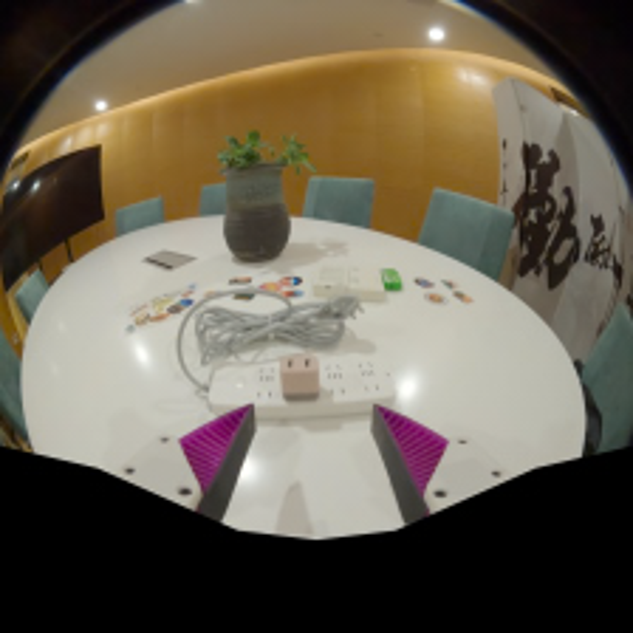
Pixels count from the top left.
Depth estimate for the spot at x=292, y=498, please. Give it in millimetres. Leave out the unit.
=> 192
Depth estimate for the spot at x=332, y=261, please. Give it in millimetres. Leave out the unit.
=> 697
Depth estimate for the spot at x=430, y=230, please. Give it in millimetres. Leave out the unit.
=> 1130
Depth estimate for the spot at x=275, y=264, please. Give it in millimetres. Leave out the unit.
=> 680
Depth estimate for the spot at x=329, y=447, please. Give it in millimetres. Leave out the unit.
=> 244
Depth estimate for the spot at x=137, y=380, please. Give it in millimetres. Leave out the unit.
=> 308
